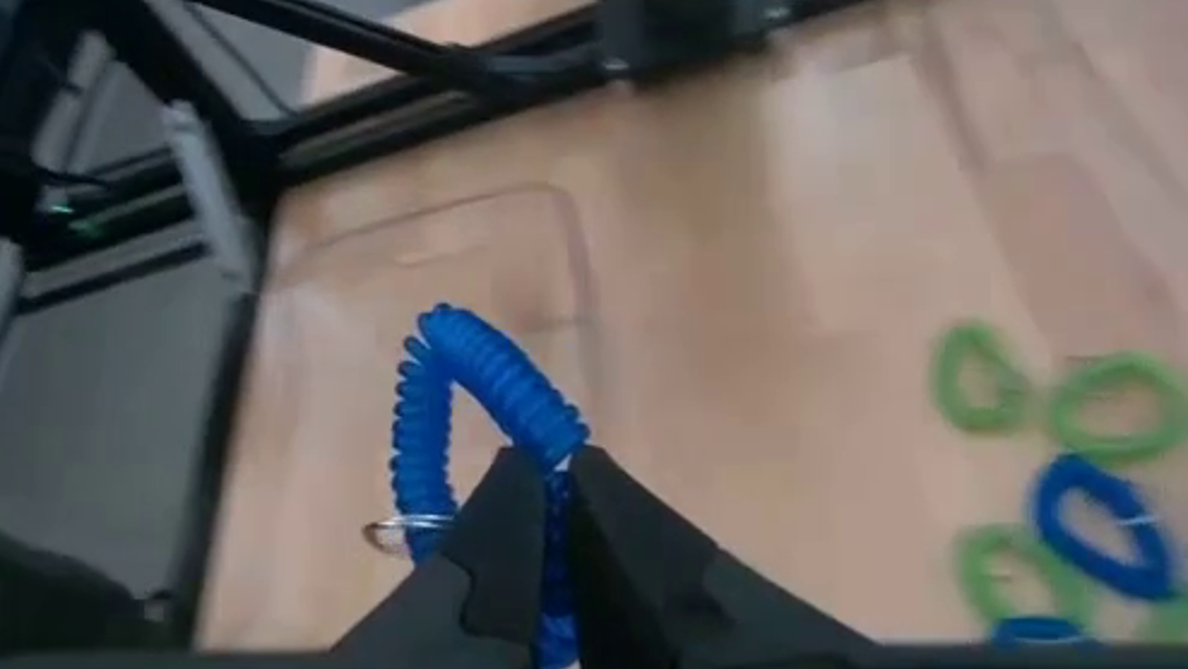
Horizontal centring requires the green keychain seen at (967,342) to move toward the left.
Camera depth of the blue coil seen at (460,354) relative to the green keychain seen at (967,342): closer.
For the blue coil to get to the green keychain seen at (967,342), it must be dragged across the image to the right.
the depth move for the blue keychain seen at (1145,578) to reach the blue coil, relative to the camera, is closer
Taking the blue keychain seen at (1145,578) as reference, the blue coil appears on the left side in the photo.
